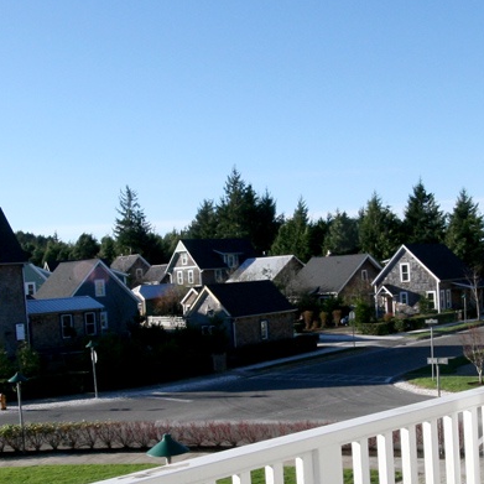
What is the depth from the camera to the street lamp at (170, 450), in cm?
559.8
